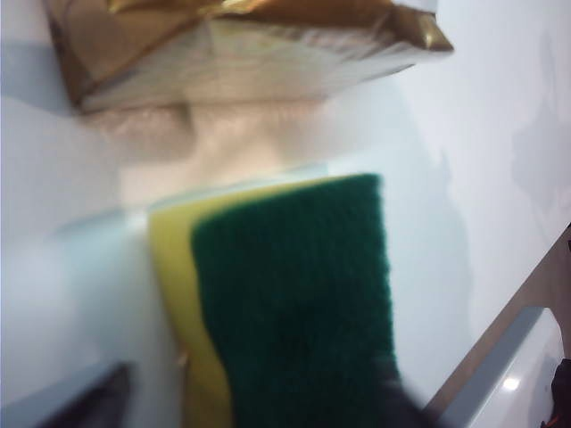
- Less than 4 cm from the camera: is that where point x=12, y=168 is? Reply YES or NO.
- NO
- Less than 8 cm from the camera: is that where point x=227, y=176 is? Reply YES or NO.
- NO
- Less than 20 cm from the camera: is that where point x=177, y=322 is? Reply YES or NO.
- YES
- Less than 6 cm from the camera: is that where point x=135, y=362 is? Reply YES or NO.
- NO
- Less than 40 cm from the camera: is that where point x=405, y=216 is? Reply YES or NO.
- YES
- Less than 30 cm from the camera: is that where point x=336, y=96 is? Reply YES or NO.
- YES
